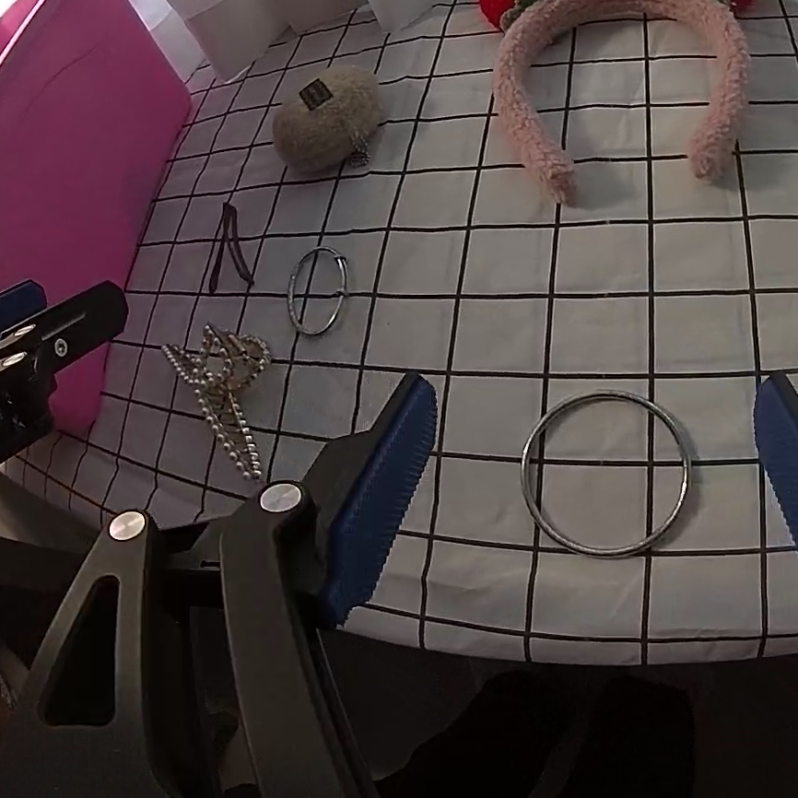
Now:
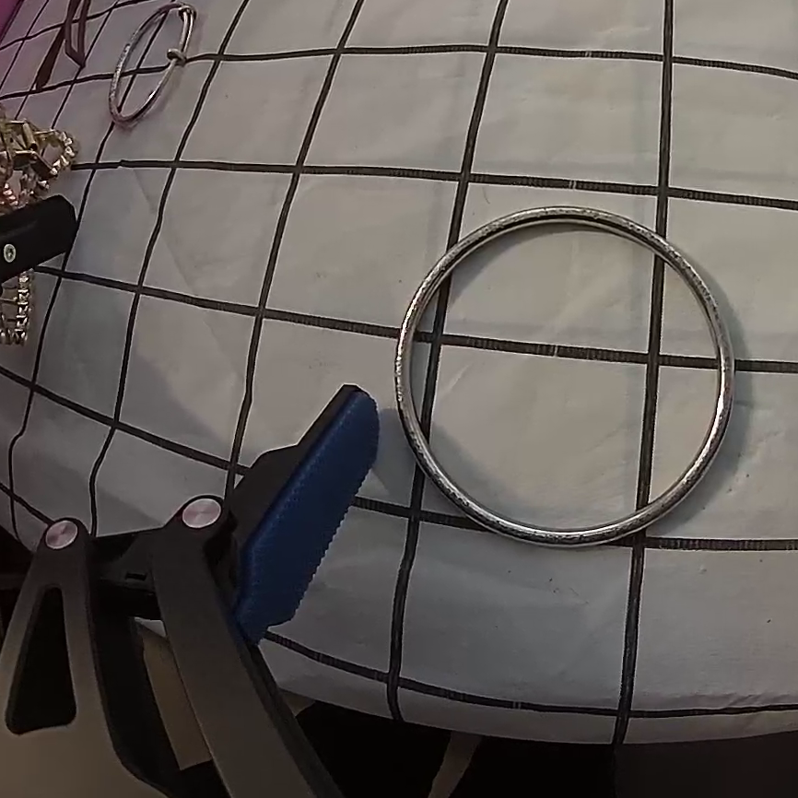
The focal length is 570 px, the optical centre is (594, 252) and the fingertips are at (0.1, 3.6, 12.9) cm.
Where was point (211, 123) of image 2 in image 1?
[381, 342]
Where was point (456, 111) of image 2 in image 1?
[536, 336]
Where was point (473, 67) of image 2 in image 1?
[542, 308]
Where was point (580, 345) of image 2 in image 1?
[613, 459]
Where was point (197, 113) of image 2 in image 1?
[369, 334]
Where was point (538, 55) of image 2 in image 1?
[578, 298]
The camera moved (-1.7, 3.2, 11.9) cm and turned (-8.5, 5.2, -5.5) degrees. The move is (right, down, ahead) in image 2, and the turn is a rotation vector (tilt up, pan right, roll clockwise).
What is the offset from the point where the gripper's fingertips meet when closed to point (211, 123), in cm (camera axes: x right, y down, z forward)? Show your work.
In image 1: (381, 342)
Lens distortion: too large to triangulate
Depth by eye ≈ 13.8 cm
Right of the camera ≈ -11.4 cm
Down from the camera ≈ -3.8 cm
From the fingertips = (right, down, depth) - fingertips = (-11.4, -3.8, 13.8) - (0.1, 3.6, 12.9) = (-11.5, -7.4, 0.9) cm
Between the fingers? no
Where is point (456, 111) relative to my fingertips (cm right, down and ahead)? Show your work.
In image 1: (536, 336)
Lens distortion: small
With the camera's turn undone = (536, 336) rotated by (8.5, -5.2, 5.5) degrees = (480, 243)
Parallax in y = 243 - 111 = 132 px
Pixels from centre = 243 - 252 = -9 px
Depth = (focal length × move down - pixels from centre × move ahead) / parallax = (570 × 3.2 - (-9) × 11.9) / 132 = (1824 - (-107.1)) / 132 = 1931.1 / 132 = 14.6 cm
Right of the camera ≈ -3.7 cm
Down from the camera ≈ -3.8 cm
From the fingertips = (right, down, depth) - fingertips = (-3.7, -3.8, 14.6) - (0.1, 3.6, 12.9) = (-3.8, -7.4, 1.7) cm
Between the fingers? no
